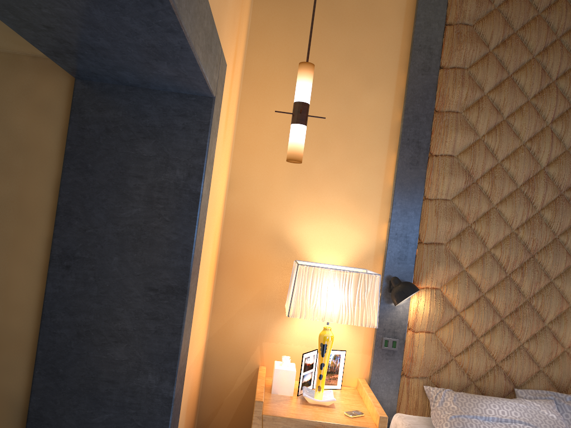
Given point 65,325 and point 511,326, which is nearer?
point 65,325

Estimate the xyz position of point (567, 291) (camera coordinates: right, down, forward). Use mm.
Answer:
(1851, 443, 3247)

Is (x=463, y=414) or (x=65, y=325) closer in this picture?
(x=65, y=325)

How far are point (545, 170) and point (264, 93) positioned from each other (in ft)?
6.37

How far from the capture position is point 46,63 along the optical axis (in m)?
2.09

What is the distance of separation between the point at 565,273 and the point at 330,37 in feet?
7.28

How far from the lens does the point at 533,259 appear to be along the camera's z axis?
3262 millimetres

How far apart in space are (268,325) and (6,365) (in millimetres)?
1618

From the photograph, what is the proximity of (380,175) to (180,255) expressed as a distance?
1727 mm

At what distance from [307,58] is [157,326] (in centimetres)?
159

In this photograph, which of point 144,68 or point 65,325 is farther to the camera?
point 65,325

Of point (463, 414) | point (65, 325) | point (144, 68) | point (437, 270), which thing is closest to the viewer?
point (144, 68)

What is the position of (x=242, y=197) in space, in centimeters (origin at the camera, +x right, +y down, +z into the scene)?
(-29, -18, 330)

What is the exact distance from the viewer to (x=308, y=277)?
2722 millimetres

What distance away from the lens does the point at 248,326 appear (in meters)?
3.29

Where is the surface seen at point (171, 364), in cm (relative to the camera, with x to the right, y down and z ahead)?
(-47, 58, 204)

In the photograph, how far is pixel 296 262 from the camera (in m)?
2.92

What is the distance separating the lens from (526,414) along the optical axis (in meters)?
2.91

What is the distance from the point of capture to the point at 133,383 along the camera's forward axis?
6.67 feet

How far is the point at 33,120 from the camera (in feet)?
6.85

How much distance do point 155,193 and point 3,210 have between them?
651 mm

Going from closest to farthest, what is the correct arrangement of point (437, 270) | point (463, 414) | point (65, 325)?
1. point (65, 325)
2. point (463, 414)
3. point (437, 270)

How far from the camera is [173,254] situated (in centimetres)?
205
